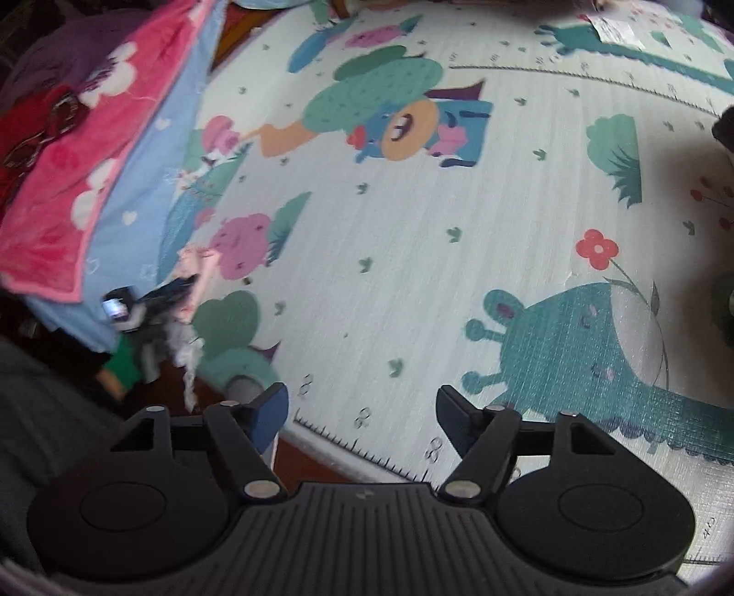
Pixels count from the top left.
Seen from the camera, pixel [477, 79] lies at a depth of 21.5 in.
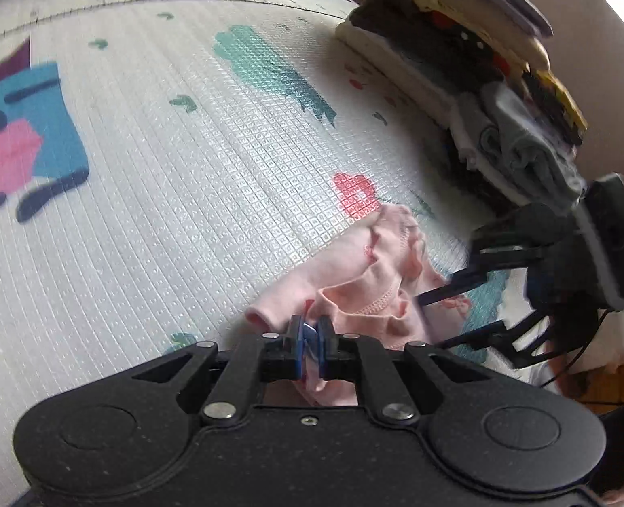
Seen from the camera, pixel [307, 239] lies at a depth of 8.8 in.
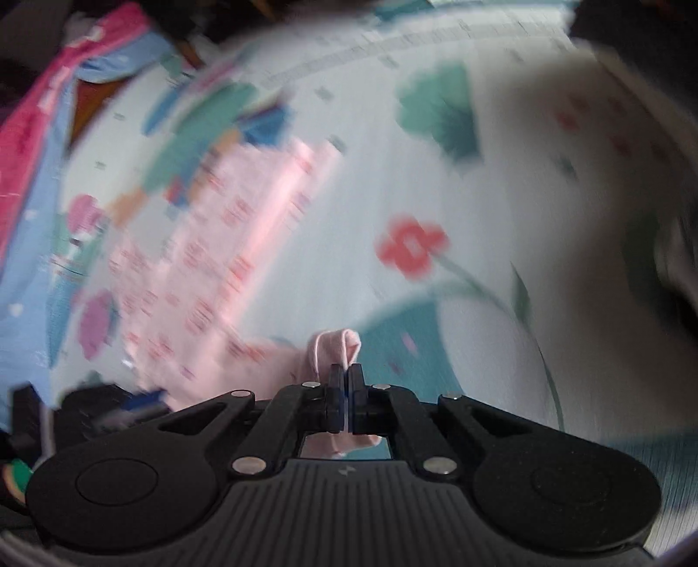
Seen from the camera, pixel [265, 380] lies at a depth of 11.3 in.
